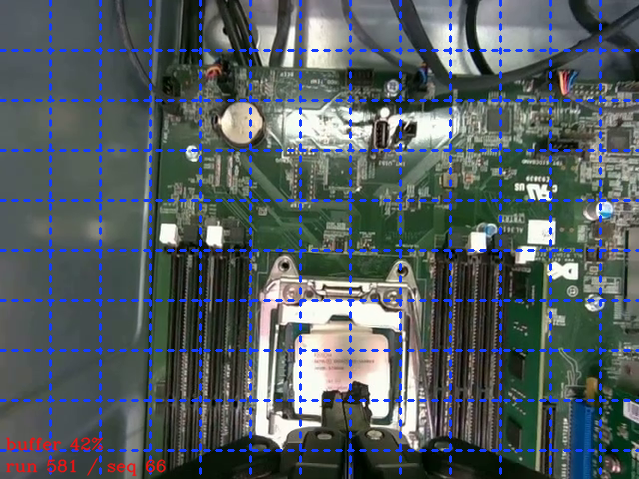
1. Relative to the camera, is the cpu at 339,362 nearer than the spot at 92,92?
No.
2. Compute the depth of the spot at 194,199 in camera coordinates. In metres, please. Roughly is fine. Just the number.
0.19
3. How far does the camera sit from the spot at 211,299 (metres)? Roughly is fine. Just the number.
0.19
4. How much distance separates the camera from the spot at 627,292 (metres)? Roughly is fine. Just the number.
0.19
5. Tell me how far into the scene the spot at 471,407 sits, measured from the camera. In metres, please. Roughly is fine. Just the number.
0.19
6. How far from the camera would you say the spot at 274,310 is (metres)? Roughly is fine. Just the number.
0.19
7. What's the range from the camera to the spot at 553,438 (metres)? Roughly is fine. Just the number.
0.18
